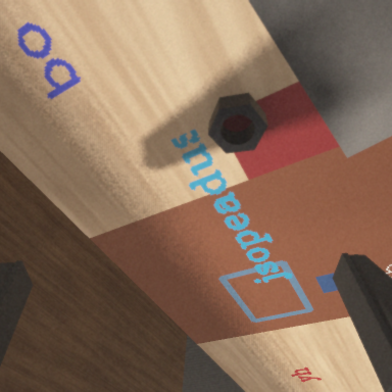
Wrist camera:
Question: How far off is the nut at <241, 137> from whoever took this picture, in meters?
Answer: That's 0.113 meters.

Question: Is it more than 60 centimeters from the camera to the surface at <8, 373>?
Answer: no

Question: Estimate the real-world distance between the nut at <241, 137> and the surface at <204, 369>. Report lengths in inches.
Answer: approx 90.7 inches

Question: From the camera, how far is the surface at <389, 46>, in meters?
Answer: Close to 0.096 meters.

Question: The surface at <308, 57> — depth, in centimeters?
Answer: Estimated at 9.9 centimeters.

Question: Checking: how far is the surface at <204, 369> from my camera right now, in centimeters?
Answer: It's roughly 213.5 centimeters from the lens.

